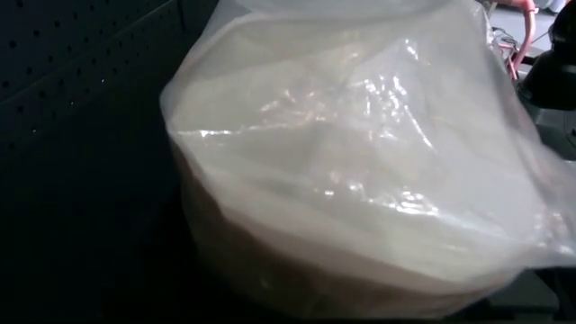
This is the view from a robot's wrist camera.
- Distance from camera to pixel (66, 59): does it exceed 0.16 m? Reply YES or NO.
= YES
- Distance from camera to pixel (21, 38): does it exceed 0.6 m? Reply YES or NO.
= NO
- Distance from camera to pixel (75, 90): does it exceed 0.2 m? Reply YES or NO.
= YES
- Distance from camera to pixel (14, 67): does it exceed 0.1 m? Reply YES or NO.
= YES
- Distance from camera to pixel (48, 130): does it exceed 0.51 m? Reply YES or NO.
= NO
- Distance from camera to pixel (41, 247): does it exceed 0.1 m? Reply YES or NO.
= YES
